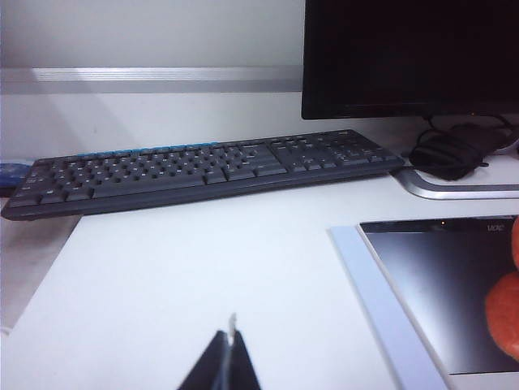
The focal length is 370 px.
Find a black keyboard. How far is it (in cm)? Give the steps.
Position in the image: (203, 166)
Edges: (15, 191), (392, 154)
Apparent span = sqrt((392 - 15)^2 + (191 - 154)^2) = 379 px
Real span ≈ 42.9 cm
Distance = focal length * real span / apparent span = 370 * 42.9 / 379 = 41.9 cm
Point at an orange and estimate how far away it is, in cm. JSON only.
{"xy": [507, 312], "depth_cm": 25.8}
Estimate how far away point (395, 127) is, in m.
0.56
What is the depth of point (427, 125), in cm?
55.4
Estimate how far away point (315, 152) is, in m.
0.47
